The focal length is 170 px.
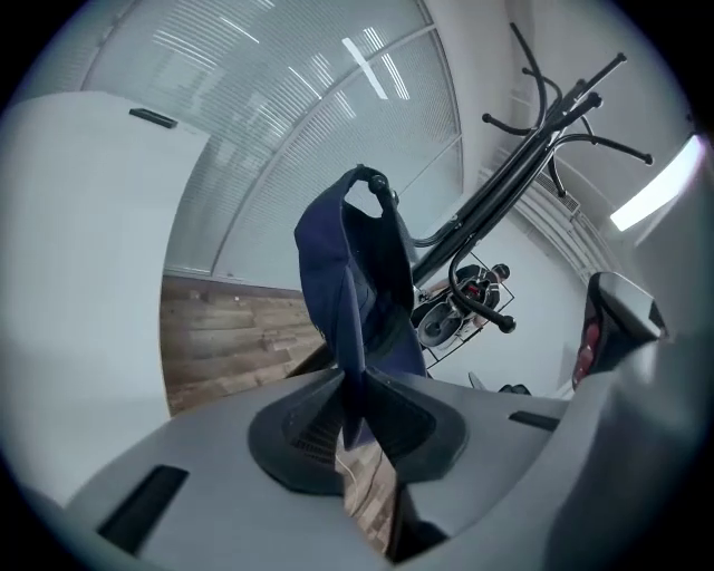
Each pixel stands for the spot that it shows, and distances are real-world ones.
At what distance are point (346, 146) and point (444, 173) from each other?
4.067 ft

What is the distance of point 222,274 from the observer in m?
1.07

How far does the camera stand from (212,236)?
2.745 ft

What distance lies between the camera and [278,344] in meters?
1.14

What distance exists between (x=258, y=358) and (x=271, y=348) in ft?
0.41

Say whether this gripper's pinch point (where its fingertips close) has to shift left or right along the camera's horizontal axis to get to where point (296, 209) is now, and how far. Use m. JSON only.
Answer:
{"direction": "left", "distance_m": 0.398}

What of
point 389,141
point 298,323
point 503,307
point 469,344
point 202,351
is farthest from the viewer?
point 469,344

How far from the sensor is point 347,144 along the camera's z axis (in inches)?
33.87

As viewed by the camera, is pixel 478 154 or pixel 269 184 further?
pixel 478 154

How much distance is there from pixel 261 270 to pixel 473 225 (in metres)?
1.40

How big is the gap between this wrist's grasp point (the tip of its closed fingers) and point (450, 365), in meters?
2.49

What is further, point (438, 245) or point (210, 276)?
point (210, 276)

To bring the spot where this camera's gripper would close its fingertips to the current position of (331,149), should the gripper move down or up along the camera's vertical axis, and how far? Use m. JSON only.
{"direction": "up", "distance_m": 0.865}

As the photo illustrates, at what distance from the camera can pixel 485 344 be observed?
5.917 feet

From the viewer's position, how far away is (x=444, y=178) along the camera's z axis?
61.35 inches

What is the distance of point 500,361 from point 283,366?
252.3cm

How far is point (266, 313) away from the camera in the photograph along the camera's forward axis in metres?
1.27

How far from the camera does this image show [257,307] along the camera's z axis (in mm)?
1261

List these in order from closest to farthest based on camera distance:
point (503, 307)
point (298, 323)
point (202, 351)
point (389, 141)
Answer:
point (202, 351)
point (389, 141)
point (298, 323)
point (503, 307)

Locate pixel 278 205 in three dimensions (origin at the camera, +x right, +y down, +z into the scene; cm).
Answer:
(-48.0, -50.0, 95.1)

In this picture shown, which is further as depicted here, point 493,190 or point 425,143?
point 425,143

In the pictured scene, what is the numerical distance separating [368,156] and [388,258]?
121.6 centimetres

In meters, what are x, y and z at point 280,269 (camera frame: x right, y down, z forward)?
(-0.630, -0.134, 1.362)

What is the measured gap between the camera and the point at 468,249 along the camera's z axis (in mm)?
208

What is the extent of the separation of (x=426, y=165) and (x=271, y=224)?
1441 mm

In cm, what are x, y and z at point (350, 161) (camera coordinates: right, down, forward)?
(-2.4, -82.0, 96.5)

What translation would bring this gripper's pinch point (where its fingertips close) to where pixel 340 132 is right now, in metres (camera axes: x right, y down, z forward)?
(-0.088, -0.944, 0.668)
